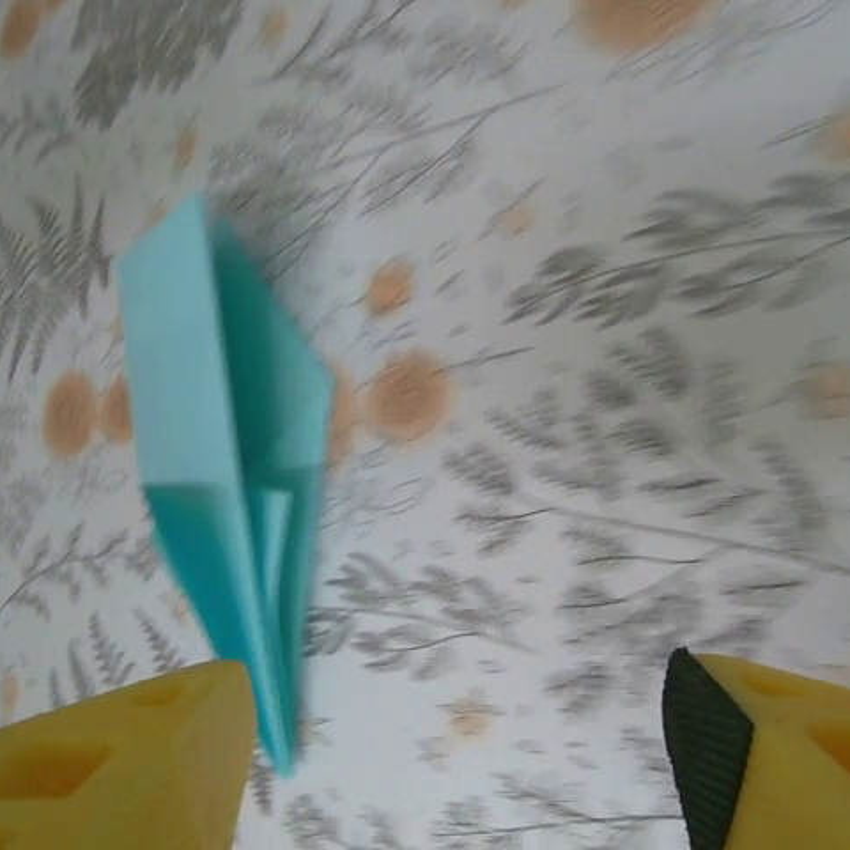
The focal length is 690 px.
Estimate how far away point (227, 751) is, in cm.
8.3
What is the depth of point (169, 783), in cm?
6.6
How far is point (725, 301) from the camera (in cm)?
17.5
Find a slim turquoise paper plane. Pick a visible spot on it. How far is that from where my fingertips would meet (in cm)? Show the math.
Where the fingertips would meet: pixel (463, 687), depth ~ 9.3 cm
Slim turquoise paper plane: pixel (266, 415), depth ~ 24.6 cm
Ahead = object depth - fingertip depth = 24.6 - 9.3 = 15.3 cm
Right of the fingertips ~ -6.8 cm
Down from the fingertips ~ -3.9 cm
Straight-line distance = sqrt(ahead**2 + right**2 + down**2) = sqrt(15.3**2 + (-6.8)**2 + (-3.9)**2) = 17.2 cm
